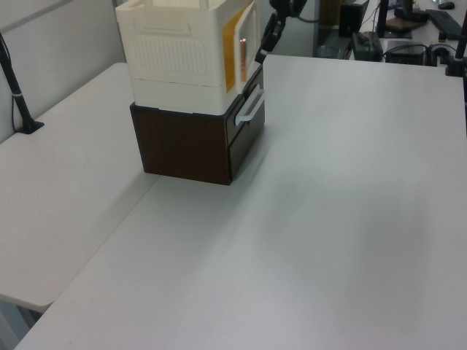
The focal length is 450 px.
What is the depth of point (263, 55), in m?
1.039
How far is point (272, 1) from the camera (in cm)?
96.7
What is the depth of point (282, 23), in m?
0.974
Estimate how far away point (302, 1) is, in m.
0.952
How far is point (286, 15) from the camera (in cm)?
96.5
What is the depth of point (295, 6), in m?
0.954
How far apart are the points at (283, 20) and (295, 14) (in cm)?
2.8
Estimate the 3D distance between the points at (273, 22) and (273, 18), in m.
0.019
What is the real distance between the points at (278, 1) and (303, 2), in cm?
5.4
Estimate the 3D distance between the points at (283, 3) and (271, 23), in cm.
5.8
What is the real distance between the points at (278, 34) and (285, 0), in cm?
7.1
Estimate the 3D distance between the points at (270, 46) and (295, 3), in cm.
10.7
